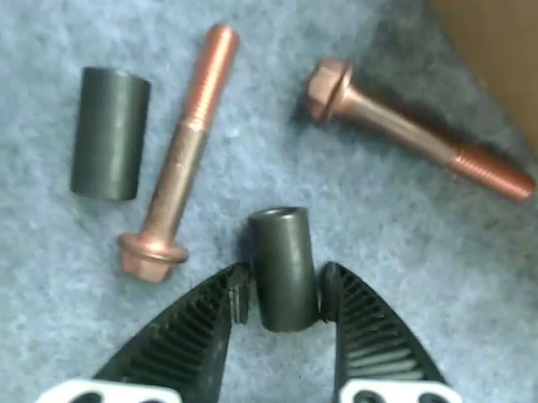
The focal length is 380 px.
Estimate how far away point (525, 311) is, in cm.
12.3
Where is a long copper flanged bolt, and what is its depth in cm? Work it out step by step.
Position in the image: (150, 253)
Endpoints: (139, 278), (226, 80)
Size in pixels = √((226 − 139)² + (278 − 80)²) = 216 px
Physical size ≈ 6.1 cm
Depth = focal length × physical size ÷ size in pixels = 380 × 6.1 ÷ 216 = 10.7 cm
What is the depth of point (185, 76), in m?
0.113
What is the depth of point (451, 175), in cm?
11.7
